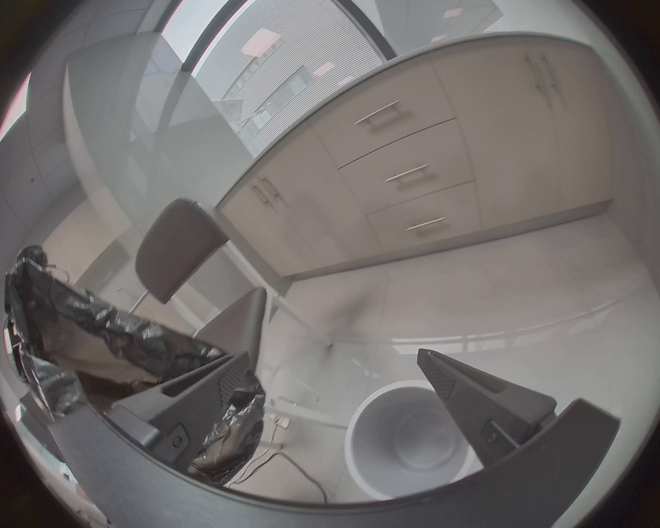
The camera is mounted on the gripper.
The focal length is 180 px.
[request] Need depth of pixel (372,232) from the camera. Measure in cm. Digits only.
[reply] 79.0
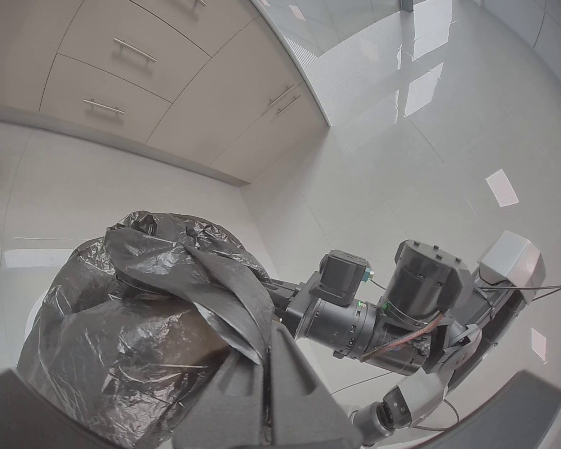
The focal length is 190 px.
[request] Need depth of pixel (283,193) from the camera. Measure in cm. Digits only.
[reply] 122.8
